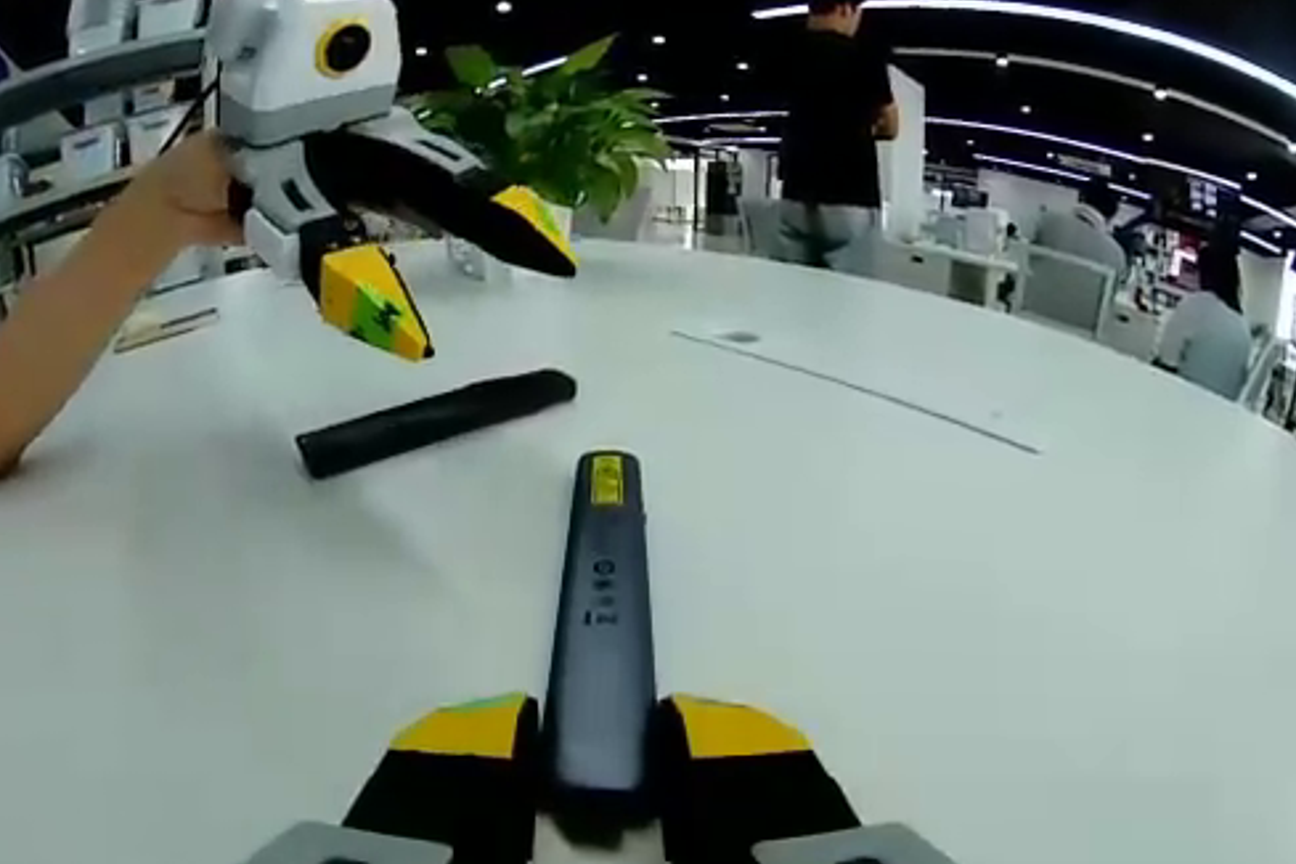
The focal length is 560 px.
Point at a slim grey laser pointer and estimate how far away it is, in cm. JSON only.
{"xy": [600, 597], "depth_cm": 14.1}
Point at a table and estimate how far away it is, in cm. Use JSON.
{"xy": [1016, 597], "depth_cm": 14.5}
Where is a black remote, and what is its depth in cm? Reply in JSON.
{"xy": [435, 420], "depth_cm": 26.2}
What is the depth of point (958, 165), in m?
4.762
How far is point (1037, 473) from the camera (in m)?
0.223
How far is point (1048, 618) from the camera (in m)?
0.133
